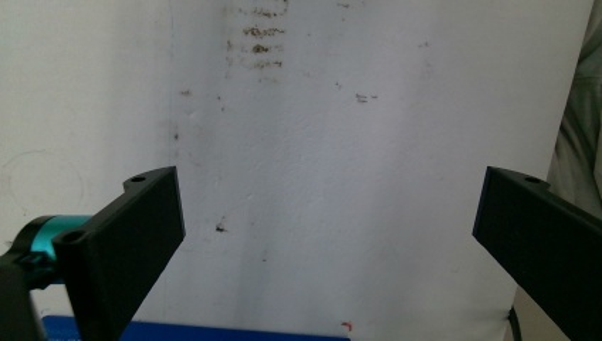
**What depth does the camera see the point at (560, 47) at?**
~0.229 m.

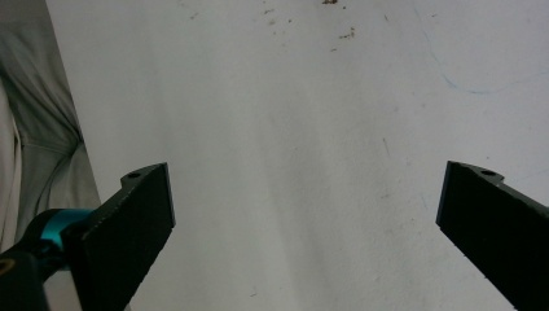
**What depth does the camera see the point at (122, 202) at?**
~0.072 m.

